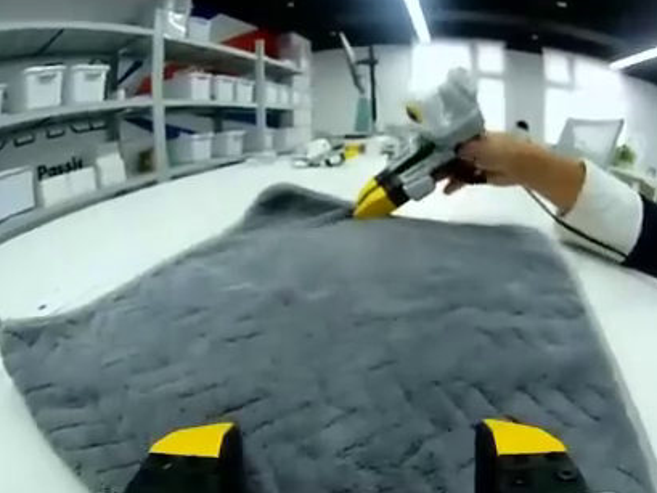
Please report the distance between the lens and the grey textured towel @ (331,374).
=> 15.1 centimeters.
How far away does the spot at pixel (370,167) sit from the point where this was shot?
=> 105.1 centimeters.
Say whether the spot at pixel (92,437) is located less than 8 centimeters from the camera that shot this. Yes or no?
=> No.
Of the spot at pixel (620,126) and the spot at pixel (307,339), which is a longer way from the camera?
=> The spot at pixel (620,126).
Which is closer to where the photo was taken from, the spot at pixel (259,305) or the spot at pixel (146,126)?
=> The spot at pixel (259,305).
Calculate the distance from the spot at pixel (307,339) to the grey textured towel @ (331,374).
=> 2.9 centimeters.
